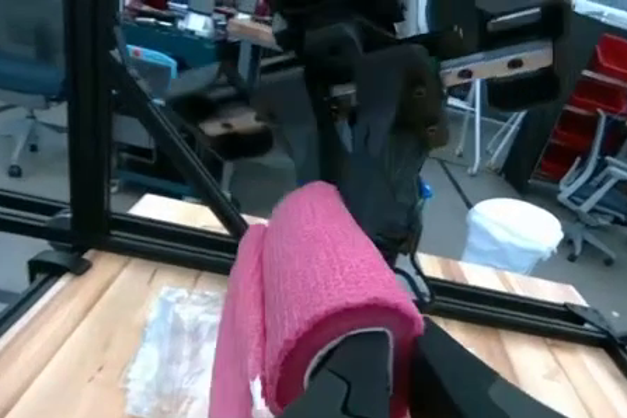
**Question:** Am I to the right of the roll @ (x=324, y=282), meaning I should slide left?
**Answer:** Yep.

